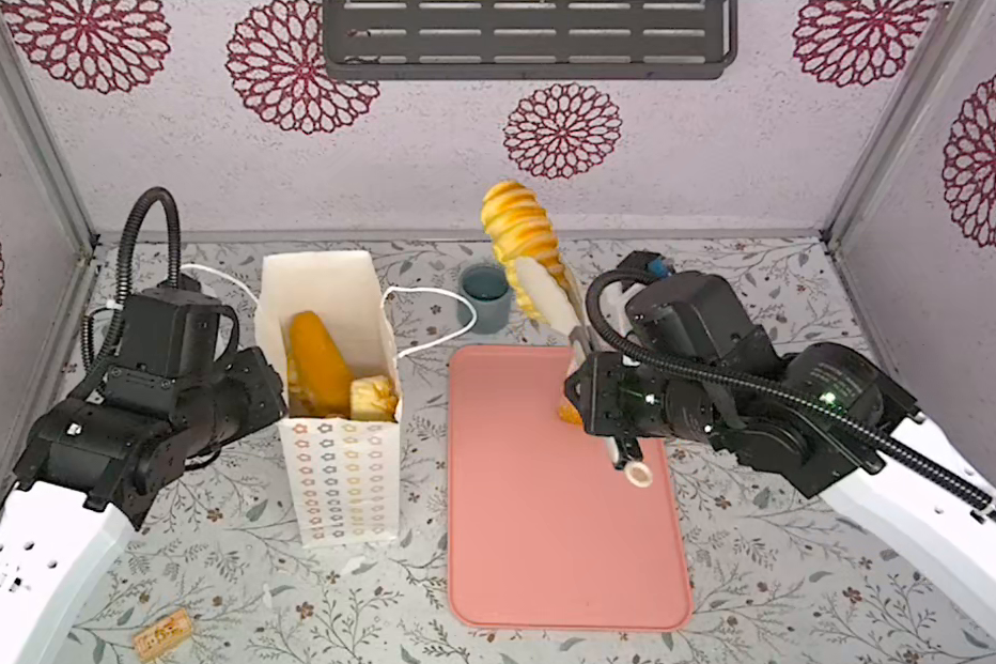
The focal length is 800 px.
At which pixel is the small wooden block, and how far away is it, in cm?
(170, 629), 84.7 cm
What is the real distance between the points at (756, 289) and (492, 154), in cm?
44.0
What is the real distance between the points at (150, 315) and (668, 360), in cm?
34.7
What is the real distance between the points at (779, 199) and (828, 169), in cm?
8.1
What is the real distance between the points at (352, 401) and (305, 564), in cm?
22.9
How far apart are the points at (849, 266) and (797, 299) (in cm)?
17.5
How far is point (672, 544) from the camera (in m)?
0.916
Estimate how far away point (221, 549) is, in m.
0.921
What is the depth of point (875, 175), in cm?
116.9
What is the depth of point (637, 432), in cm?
62.5
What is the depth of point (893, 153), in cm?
113.1
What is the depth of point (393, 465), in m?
0.782
